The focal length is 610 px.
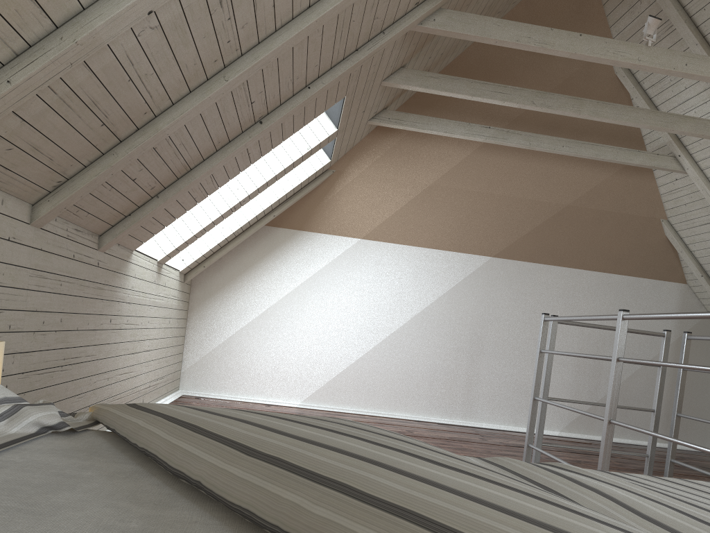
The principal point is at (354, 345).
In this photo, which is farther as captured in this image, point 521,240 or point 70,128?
point 521,240

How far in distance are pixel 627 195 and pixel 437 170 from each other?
4.52 ft

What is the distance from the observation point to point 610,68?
3.80 meters

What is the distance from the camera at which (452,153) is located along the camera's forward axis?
4.12 meters

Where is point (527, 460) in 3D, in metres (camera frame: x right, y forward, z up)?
(0.91, 3.21, -0.60)

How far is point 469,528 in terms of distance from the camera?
0.35 metres

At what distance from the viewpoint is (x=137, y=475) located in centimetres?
58

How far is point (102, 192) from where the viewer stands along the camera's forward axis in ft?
6.50

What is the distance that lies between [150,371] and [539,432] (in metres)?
2.19

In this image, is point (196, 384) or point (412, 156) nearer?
point (412, 156)

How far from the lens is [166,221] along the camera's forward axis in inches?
108

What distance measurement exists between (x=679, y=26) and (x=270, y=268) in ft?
9.42

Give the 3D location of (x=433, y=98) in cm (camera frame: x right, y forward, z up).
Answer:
(50, 390, 158)

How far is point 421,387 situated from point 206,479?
163 inches

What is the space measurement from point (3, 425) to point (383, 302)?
3948 mm

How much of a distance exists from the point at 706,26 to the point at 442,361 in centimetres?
257

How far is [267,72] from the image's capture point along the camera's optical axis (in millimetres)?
2010

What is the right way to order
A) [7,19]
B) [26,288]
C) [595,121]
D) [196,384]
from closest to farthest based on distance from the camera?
[7,19] < [26,288] < [595,121] < [196,384]

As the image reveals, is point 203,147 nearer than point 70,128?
No

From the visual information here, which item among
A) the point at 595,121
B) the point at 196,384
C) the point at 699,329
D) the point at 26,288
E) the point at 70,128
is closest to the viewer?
the point at 70,128

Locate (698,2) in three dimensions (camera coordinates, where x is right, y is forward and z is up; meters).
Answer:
(1.72, 3.05, 1.72)

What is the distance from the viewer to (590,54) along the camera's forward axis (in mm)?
2562

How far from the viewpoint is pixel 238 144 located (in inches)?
93.1
